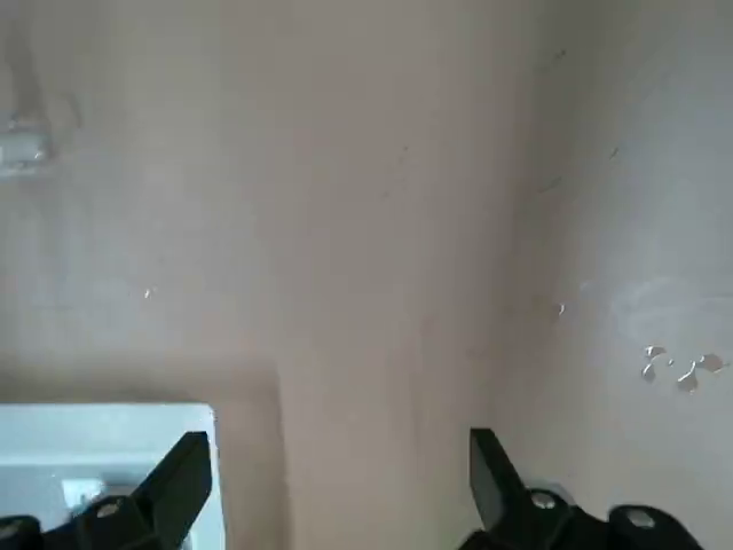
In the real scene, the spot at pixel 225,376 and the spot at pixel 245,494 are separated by 150 millimeters, point to point.
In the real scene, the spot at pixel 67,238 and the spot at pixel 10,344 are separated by 128 millimeters, point to point.
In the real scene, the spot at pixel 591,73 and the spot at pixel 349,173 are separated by 228 millimeters, point to point.
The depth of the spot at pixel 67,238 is 407 millimeters.
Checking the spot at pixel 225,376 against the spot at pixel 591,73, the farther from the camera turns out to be the spot at pixel 225,376.
